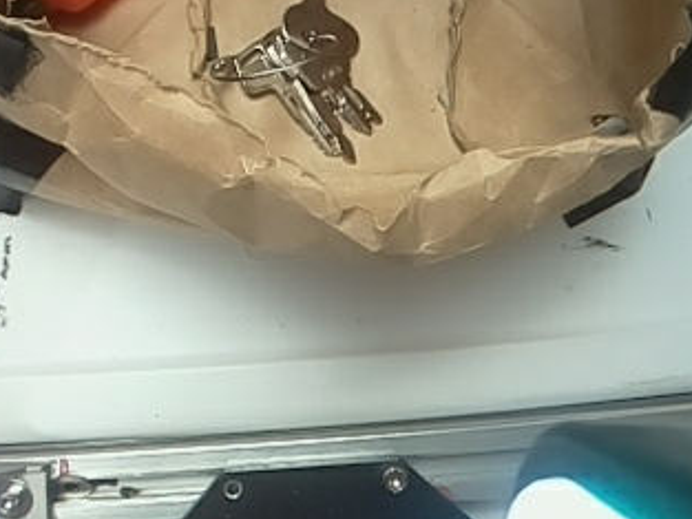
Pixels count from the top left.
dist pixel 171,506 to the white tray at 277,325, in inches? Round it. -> Around 3 in.
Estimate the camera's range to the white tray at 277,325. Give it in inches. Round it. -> Around 11 in.
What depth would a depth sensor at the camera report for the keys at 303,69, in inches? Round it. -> Around 12 in.
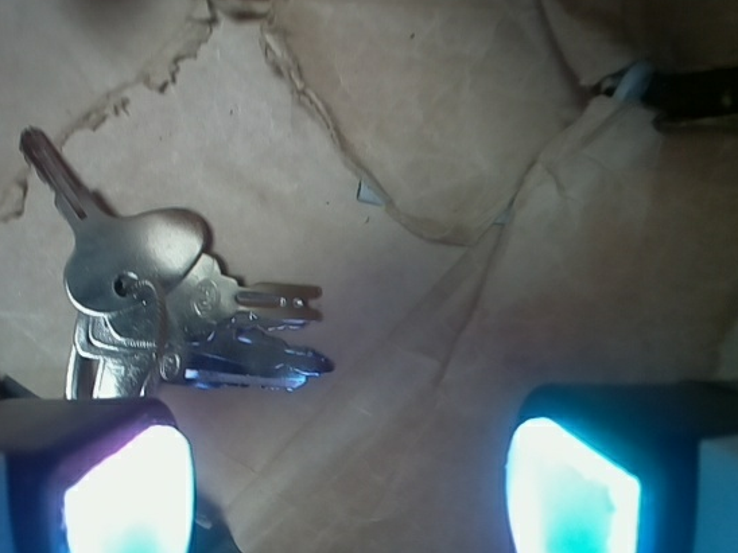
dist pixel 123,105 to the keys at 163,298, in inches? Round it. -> Around 2 in.
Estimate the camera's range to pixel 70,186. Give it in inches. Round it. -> Around 4 in.
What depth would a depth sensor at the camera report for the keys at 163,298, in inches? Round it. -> Around 4 in.
